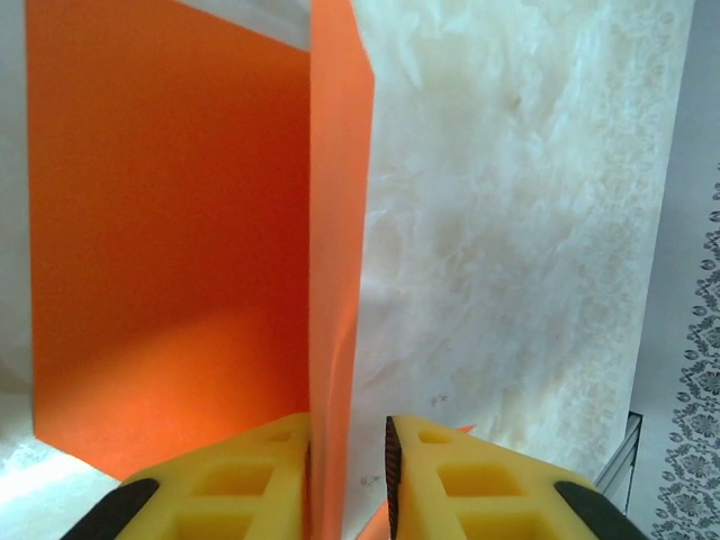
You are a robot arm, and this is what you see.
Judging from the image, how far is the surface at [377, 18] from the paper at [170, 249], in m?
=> 0.104 m
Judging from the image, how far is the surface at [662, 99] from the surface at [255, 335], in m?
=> 0.485 m
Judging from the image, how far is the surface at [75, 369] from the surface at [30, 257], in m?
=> 0.027 m
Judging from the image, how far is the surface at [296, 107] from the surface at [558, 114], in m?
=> 0.200 m
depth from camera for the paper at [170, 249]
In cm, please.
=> 10.9 cm
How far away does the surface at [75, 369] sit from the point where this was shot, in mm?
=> 100 mm
